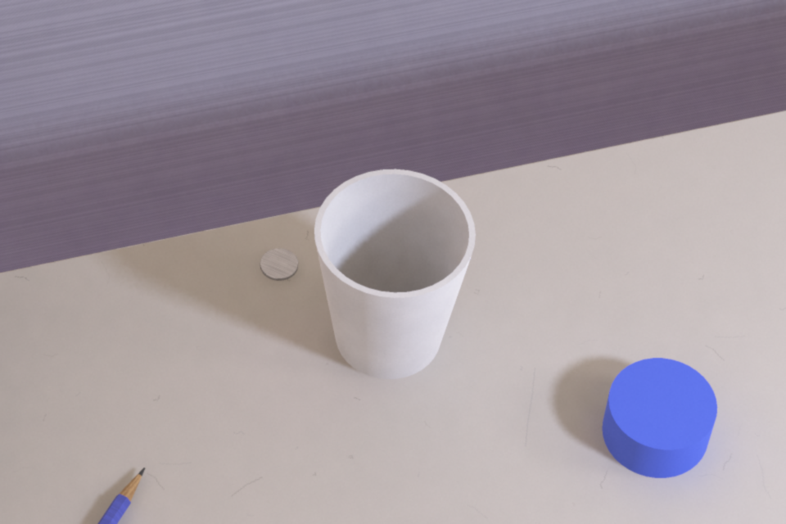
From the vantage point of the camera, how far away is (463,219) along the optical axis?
3.302 feet

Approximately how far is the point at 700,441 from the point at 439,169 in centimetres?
70.7

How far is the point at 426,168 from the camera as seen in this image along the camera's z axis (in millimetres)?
1679

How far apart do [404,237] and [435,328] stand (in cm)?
5.5

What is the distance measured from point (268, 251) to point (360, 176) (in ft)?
0.320

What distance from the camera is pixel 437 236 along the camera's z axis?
1034mm

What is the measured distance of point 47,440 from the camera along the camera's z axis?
1.020 m

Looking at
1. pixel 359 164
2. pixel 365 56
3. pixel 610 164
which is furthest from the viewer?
pixel 359 164

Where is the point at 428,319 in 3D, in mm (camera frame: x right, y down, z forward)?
(17, 28, 1002)

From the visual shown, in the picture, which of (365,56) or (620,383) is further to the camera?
(365,56)

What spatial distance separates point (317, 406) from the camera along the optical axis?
40.87 inches

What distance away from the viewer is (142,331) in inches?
41.76

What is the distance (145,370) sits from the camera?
1047mm

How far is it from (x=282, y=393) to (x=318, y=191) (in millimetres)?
632

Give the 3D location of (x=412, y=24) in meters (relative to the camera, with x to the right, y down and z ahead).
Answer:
(0.014, -0.174, 1.536)

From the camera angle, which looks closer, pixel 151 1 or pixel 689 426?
pixel 689 426

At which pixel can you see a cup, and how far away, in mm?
[392,255], 1056 mm

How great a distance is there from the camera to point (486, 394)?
1046 millimetres
